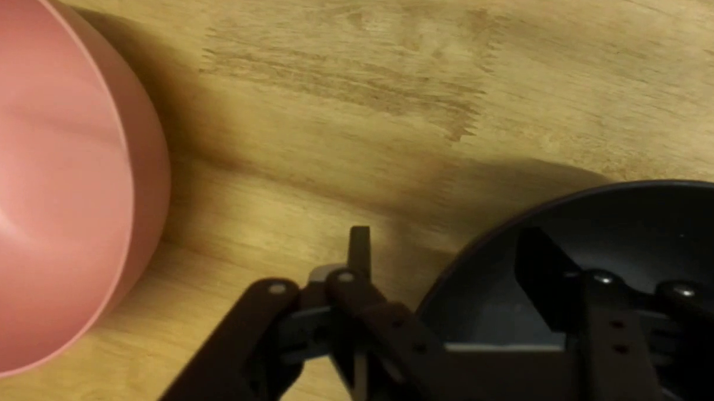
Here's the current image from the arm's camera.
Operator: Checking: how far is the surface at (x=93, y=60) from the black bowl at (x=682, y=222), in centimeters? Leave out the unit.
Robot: 22.3
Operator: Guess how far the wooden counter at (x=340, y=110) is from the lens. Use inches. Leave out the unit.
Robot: 8.1
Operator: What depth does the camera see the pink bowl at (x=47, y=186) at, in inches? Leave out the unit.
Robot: 9.1
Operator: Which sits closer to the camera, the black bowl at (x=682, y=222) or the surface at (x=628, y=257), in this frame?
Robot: black bowl at (x=682, y=222)
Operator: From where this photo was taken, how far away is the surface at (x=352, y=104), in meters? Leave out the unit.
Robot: 0.205
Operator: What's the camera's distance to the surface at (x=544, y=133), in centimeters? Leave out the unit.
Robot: 19.4
